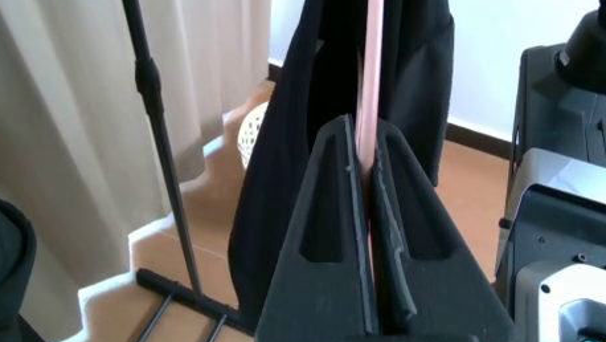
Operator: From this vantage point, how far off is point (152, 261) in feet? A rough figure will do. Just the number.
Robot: 4
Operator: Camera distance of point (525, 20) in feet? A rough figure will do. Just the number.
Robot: 4
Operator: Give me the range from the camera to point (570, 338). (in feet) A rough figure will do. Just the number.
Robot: 1
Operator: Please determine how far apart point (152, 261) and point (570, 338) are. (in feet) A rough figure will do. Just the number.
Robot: 4
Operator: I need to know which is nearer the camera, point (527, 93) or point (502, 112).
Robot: point (527, 93)
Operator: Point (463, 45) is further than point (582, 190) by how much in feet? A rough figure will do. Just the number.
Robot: 3
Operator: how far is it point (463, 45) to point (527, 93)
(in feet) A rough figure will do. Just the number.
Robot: 3
